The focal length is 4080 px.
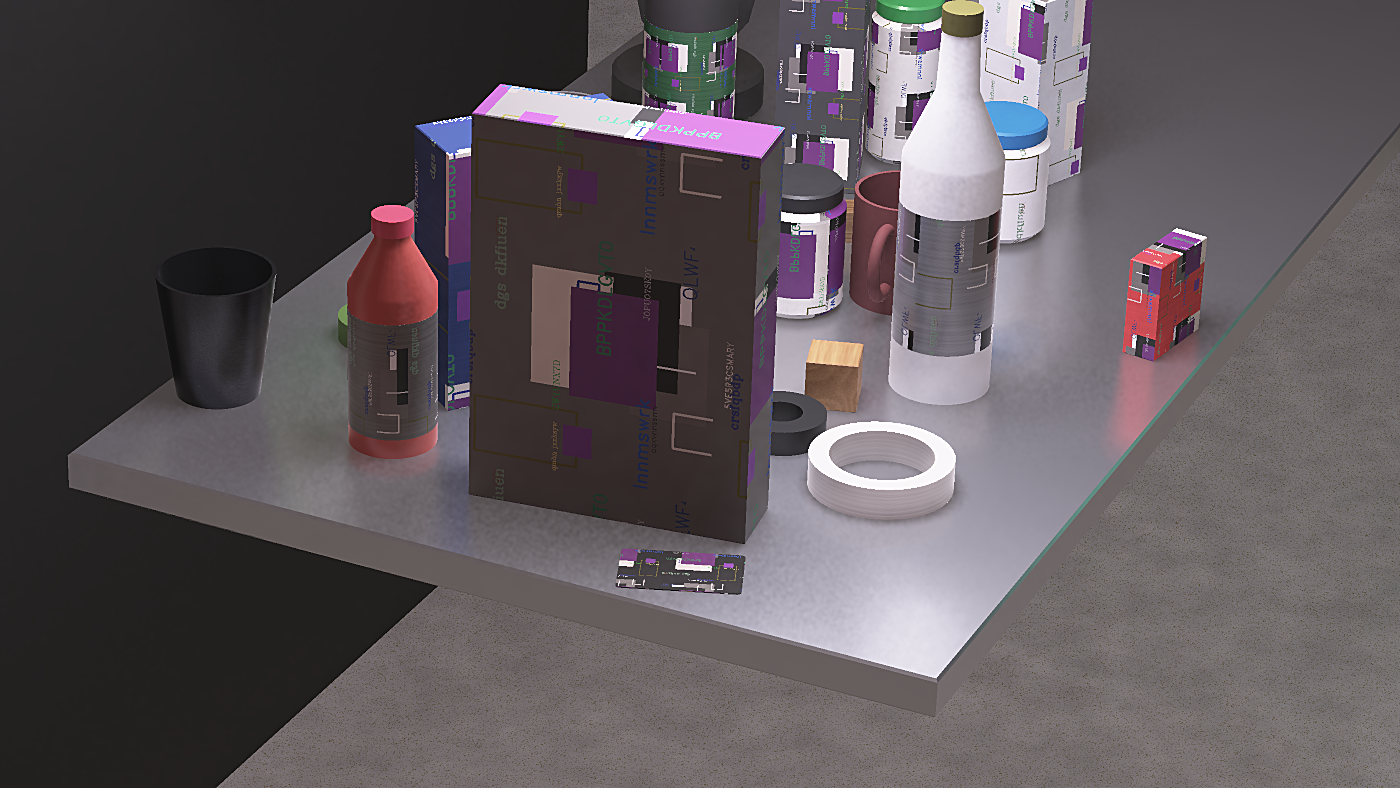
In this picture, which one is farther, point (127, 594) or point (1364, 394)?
point (1364, 394)

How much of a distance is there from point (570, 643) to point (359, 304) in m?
1.323

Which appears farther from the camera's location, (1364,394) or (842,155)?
(1364,394)

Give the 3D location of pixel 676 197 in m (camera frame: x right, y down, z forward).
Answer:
(-0.016, -0.132, 2.728)

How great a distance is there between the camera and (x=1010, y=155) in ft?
10.674

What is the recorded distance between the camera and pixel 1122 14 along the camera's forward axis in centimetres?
375.8

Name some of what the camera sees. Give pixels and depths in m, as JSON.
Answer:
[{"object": "bottle", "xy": [948, 229], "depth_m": 2.966}, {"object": "jar", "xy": [811, 241], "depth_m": 3.120}]

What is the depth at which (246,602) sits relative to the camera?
3867 millimetres

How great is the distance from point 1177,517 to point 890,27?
1.213 m

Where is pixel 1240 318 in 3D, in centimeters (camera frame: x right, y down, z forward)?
(42.2, -5.9, 318.5)

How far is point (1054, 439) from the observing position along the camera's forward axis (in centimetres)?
298.6

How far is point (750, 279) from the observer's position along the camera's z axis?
2738mm

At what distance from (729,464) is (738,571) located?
0.074 m

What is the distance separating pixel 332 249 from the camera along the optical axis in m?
3.870

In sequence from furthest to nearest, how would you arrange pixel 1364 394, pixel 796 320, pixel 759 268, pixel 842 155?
1. pixel 1364 394
2. pixel 842 155
3. pixel 796 320
4. pixel 759 268

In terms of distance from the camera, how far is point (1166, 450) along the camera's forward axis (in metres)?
4.586

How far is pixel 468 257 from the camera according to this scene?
294.7 centimetres

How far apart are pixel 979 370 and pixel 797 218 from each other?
7.69 inches
